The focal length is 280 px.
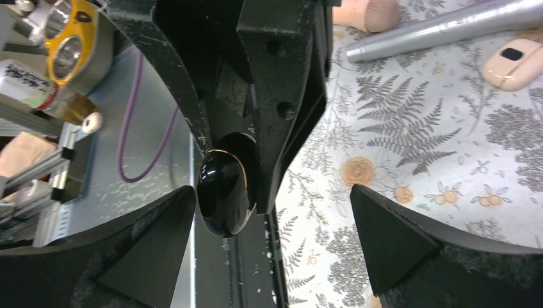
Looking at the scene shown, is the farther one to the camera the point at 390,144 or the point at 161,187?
the point at 161,187

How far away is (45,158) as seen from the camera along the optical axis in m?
0.677

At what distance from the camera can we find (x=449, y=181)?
11.29 inches

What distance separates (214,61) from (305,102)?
5.1 cm

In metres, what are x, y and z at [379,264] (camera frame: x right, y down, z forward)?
(0.042, 0.043, 0.110)

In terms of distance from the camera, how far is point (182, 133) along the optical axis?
20.14 inches

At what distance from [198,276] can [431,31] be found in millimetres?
434

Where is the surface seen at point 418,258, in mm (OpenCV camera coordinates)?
(42, 29, 80)

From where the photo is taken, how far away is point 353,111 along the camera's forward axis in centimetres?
36.9

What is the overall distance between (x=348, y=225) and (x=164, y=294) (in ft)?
0.813

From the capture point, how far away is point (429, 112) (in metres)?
0.322

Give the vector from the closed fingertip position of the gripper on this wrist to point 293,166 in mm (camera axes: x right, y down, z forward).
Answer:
(27, -5, 230)

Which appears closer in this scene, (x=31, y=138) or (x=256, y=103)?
(x=256, y=103)

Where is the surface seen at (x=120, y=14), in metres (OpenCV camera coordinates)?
(-0.053, -0.049, 0.094)

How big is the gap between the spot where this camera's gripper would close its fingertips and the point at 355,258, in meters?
0.200

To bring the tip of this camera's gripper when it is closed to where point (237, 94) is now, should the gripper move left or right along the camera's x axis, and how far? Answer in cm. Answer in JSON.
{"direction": "left", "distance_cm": 2.1}

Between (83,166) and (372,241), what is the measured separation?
0.698 meters

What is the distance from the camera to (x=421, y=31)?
33.2cm

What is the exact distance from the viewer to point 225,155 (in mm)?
131

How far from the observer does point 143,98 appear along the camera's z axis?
621 millimetres

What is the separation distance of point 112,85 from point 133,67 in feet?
0.262

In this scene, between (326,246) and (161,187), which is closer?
(326,246)

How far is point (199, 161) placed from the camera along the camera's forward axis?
463 millimetres

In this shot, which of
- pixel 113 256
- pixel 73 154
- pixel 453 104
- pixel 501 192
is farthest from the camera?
pixel 73 154

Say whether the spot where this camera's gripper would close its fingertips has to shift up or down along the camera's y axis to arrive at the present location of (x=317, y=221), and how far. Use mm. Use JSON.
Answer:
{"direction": "down", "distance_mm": 60}

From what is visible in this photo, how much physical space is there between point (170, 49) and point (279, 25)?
4.8 centimetres

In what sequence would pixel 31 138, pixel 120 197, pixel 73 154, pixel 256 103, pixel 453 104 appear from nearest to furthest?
pixel 256 103, pixel 453 104, pixel 120 197, pixel 73 154, pixel 31 138
